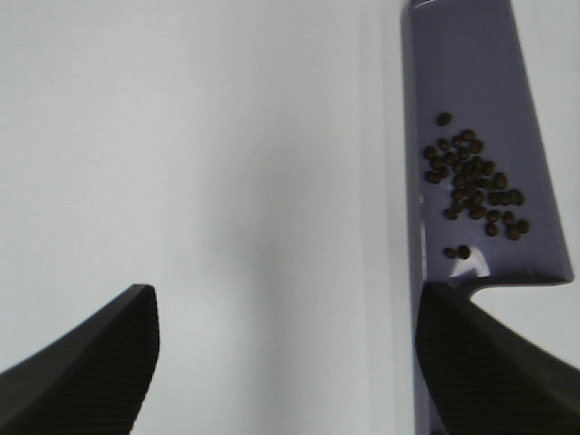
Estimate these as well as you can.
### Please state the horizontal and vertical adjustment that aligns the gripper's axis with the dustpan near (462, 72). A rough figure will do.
131 mm right, then 41 mm up.

